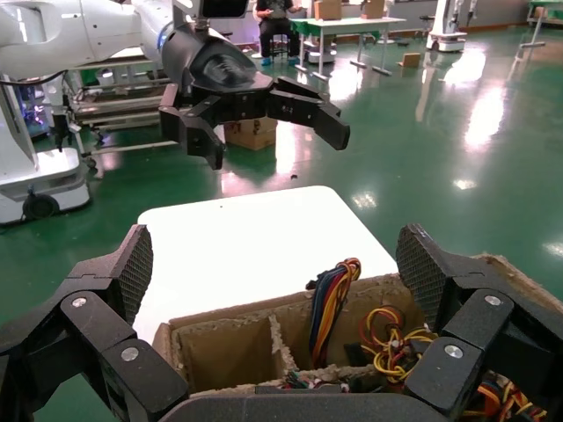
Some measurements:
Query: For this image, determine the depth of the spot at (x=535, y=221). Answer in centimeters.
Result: 236.6
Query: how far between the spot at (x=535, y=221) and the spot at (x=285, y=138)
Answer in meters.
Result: 1.936
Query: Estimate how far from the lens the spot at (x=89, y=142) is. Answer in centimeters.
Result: 336.3
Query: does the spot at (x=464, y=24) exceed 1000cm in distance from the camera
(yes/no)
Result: no
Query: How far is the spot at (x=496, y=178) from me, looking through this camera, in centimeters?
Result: 280.4
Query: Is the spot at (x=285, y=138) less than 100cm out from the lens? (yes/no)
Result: no
